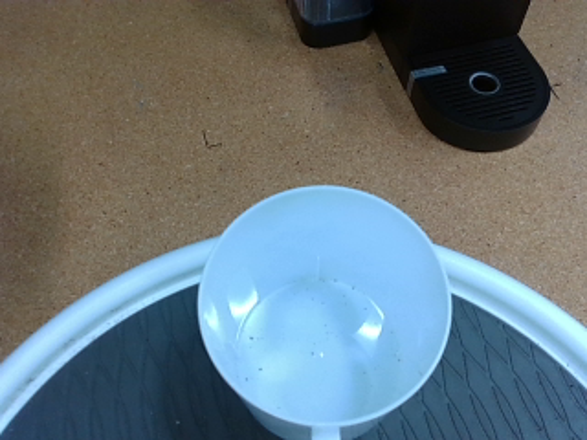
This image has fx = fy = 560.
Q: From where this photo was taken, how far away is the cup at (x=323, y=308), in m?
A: 0.229
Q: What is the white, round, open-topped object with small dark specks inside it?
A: A white cup
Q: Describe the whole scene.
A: A white cup with dark specks inside is seen from above, over a round tray with a white rim and a dark textured surface. Behind it is a brown, speckled surface like cork or particle board. At the top right, part of a black machine with a rounded, slotted base is visible, with another dark object beside it.
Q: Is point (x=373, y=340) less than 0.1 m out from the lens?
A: no
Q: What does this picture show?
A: It shows a white cup seen from above, with a white-rimmed dark tray beneath it and part of a black appliance on a brown speckled surface behind.
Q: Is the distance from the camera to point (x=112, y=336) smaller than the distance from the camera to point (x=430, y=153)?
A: yes
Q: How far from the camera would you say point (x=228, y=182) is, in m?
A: 0.493
